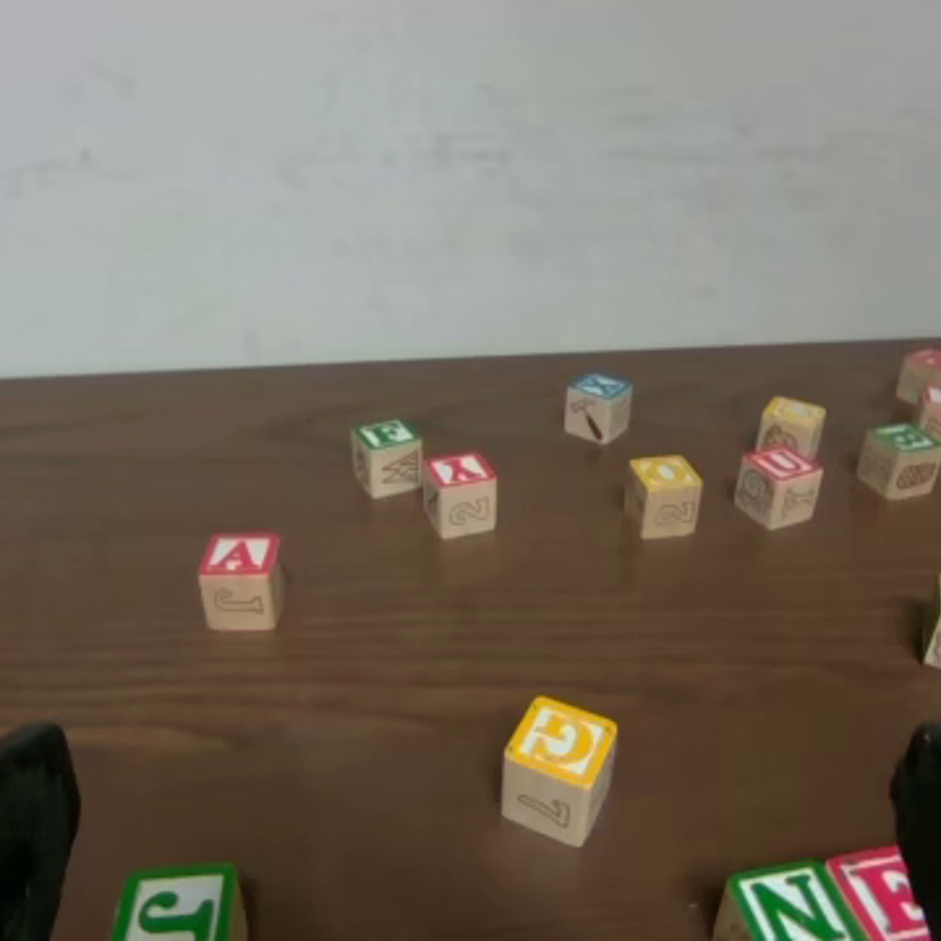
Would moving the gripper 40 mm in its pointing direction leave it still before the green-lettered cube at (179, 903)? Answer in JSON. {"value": true}
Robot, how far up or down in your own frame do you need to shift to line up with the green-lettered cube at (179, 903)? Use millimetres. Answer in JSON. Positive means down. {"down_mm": 133}
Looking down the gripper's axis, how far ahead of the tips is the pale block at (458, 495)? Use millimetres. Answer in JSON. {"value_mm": 299}
